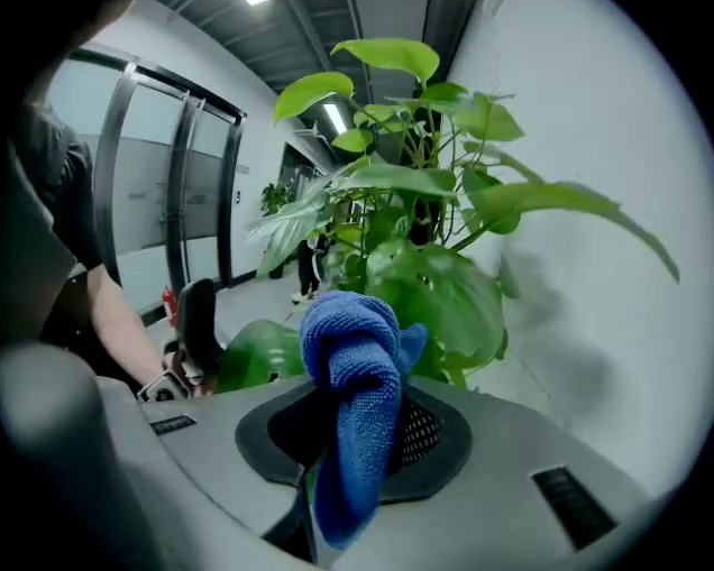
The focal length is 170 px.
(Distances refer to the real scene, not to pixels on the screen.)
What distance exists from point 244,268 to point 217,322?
1276 mm

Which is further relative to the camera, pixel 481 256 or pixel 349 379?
pixel 481 256

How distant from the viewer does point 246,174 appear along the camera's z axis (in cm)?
214.1

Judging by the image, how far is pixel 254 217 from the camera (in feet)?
8.618

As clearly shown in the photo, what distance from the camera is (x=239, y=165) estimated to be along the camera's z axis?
1.953 meters

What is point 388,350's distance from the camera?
7.8cm

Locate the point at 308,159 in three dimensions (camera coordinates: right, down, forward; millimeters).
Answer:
(-1211, -3108, 3557)

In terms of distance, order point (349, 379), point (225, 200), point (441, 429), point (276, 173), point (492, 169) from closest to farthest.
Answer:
point (441, 429), point (349, 379), point (492, 169), point (225, 200), point (276, 173)

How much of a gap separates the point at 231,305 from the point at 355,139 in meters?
2.607

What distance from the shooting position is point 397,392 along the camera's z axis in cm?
6.5

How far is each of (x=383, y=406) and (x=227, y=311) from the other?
8.593ft

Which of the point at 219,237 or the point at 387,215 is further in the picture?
the point at 219,237

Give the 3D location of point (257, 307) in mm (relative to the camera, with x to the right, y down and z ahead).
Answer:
(-1451, 329, 2271)

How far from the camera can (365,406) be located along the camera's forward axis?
2.45 inches

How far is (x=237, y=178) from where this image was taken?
201.4 cm

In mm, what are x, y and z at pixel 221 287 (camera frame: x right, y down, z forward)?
(-2192, 38, 2338)

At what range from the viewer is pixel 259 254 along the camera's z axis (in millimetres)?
3008

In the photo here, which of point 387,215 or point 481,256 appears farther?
point 481,256

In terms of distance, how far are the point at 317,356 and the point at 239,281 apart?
3.298 metres

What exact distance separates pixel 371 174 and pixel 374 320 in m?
0.125

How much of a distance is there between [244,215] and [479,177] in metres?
3.152

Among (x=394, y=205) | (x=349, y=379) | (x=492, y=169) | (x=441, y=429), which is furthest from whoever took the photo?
(x=492, y=169)

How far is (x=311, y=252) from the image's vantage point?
2384 mm
